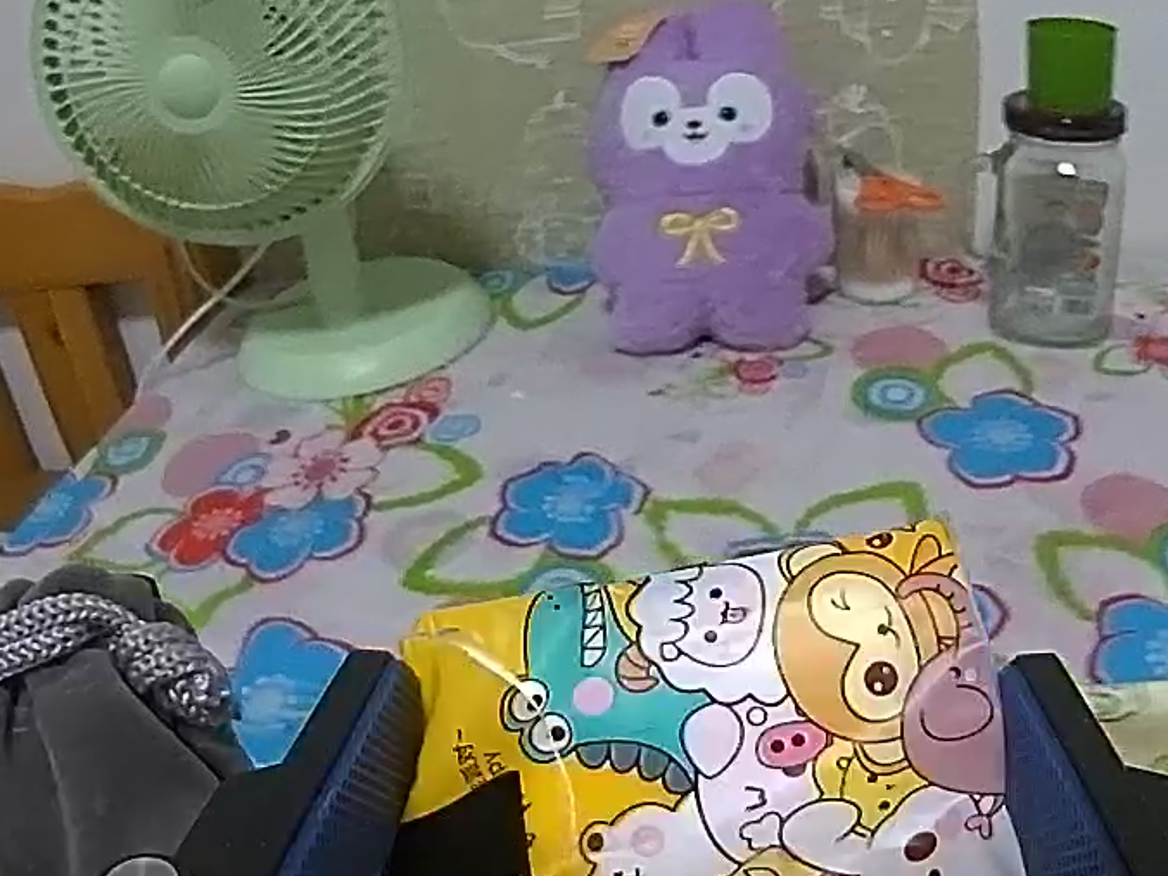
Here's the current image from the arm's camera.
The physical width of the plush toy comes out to one hundred twenty-eight millimetres.
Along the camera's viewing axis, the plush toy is six hundred seventeen millimetres out.
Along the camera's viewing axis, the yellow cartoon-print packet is one hundred twelve millimetres out.
